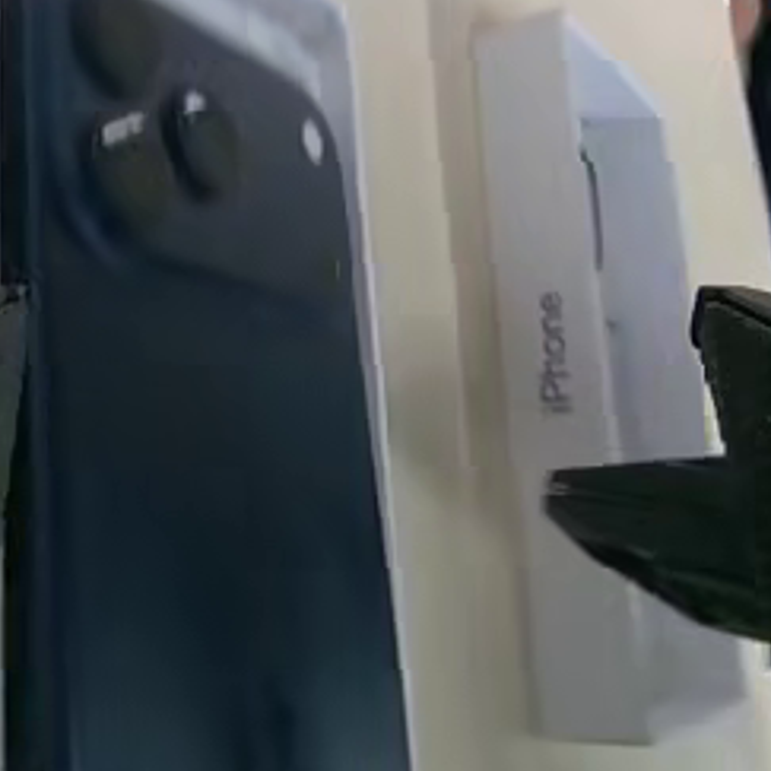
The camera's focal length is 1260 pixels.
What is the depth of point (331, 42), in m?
0.235
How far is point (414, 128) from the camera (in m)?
0.314
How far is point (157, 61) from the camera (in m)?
0.164
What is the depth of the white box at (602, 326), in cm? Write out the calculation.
Physical span ~ 18.8 cm
Opposite edges: (570, 24), (646, 740)
Apparent span = sqrt((646 - 570)**2 + (740 - 24)**2) = 720 px
Depth = focal length * physical span / apparent span = 1260 * 18.8 / 720 = 32.9 cm
